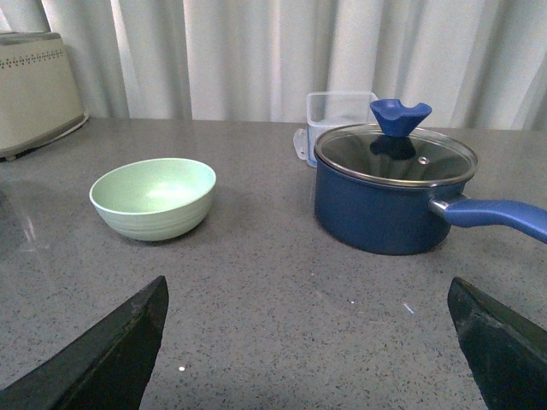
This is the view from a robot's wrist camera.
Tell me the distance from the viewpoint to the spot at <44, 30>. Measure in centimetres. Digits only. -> 72.0
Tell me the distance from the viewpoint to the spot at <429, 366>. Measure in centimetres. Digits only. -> 24.9
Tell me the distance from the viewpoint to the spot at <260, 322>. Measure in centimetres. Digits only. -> 28.4
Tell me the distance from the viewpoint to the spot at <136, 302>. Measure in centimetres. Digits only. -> 8.4
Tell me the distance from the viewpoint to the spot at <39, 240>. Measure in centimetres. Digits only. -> 38.6
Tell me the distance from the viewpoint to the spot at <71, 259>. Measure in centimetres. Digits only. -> 35.6
